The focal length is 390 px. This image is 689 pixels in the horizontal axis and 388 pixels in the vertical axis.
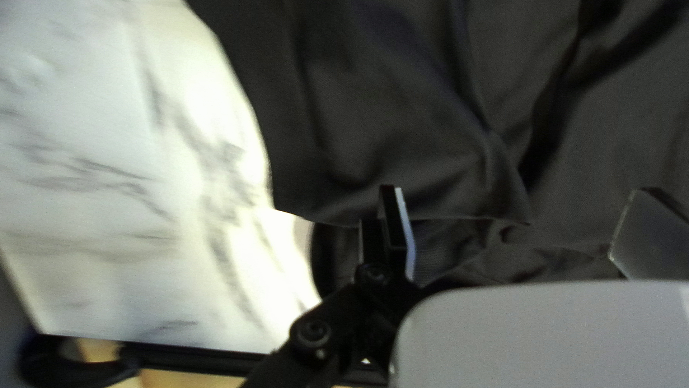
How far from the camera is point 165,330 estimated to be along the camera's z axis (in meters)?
0.374

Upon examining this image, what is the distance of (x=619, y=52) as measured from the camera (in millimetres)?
206

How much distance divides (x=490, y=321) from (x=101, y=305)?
389 millimetres

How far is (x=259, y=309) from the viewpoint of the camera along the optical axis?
0.353 m

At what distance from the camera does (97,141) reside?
261mm

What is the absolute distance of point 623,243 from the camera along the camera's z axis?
14.2cm

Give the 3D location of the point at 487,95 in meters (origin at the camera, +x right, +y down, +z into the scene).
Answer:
(0.082, -0.063, 0.226)

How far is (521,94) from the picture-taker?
0.741 feet

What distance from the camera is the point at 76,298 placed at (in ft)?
1.157

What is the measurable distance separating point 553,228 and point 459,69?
128mm

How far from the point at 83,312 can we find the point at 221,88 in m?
0.273

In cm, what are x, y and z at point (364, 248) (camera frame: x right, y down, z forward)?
(0.5, 1.4, 12.0)

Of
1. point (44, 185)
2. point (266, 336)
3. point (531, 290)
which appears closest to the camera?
point (531, 290)

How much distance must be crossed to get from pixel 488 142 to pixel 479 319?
18.3 centimetres

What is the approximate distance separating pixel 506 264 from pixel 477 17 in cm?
17.3

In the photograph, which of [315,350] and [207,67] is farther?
[207,67]

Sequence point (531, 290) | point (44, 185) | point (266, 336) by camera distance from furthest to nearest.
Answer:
point (266, 336) > point (44, 185) > point (531, 290)

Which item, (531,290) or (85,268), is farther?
(85,268)

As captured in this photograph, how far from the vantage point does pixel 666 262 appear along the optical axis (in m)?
0.122

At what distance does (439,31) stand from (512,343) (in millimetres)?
186

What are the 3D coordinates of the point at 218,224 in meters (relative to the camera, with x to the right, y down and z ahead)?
(-0.098, 0.016, 0.299)

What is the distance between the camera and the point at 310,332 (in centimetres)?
9.1

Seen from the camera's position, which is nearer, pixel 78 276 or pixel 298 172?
pixel 298 172
